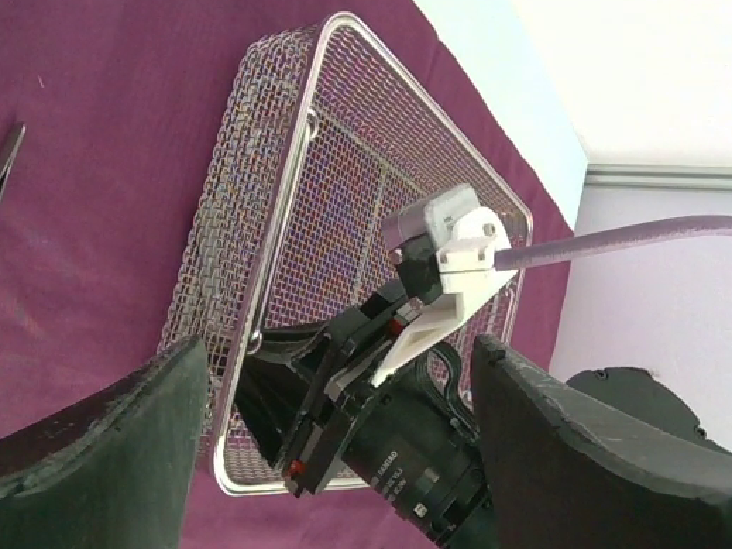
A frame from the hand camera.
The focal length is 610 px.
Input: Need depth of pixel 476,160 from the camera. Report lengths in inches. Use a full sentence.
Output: The depth of pixel 476,160 is 18.3in.
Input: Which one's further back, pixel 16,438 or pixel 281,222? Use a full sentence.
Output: For pixel 16,438 versus pixel 281,222, the deeper object is pixel 281,222.
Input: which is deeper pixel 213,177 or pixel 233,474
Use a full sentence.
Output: Between pixel 213,177 and pixel 233,474, the greater distance from the camera belongs to pixel 213,177.
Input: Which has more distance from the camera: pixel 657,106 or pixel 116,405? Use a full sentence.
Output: When pixel 116,405 and pixel 657,106 are compared by camera distance, the farther is pixel 657,106.
